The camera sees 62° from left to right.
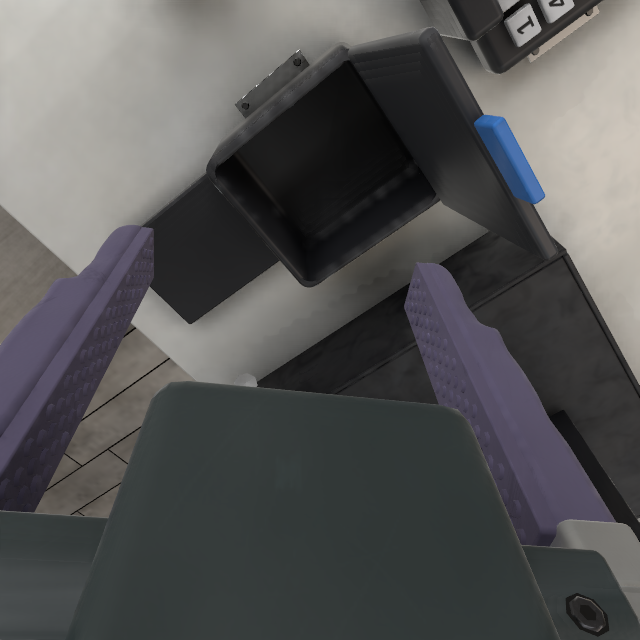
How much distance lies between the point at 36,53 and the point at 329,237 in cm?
32.2

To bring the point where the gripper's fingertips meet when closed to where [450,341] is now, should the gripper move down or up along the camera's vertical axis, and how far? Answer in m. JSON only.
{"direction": "down", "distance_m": 0.021}

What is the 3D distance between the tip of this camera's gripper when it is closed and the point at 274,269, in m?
0.443

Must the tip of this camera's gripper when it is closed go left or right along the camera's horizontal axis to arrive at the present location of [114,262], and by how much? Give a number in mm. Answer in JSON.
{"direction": "left", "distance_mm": 42}

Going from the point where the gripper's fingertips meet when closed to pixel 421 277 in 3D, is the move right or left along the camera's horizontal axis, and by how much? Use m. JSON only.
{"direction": "right", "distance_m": 0.042}

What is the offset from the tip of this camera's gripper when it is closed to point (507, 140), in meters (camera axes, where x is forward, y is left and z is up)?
(0.089, -0.102, 0.071)

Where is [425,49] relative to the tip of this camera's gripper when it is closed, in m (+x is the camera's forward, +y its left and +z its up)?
(0.088, -0.062, 0.115)

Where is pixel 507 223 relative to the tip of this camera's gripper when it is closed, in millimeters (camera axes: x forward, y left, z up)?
(161, -128, 44)

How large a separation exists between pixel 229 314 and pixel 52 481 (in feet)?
5.877

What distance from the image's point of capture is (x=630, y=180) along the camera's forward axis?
0.570 metres

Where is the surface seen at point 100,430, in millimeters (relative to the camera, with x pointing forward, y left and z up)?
(1914, 796, -401)

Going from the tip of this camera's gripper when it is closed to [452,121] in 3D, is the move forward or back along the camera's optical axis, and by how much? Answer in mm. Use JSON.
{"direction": "forward", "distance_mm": 121}

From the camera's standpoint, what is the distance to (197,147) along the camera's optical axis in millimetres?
535

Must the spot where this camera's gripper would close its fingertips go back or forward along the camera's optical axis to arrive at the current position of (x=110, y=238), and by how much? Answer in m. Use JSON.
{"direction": "back", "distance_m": 0.020}

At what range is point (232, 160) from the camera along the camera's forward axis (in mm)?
520

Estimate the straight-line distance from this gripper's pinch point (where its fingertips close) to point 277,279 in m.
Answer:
0.449

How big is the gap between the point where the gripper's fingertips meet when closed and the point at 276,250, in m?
0.325

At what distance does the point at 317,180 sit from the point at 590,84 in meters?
0.284

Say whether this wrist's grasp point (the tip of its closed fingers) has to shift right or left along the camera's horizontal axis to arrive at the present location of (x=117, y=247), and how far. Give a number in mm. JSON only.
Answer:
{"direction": "left", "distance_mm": 44}

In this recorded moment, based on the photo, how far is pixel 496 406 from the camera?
0.108 metres
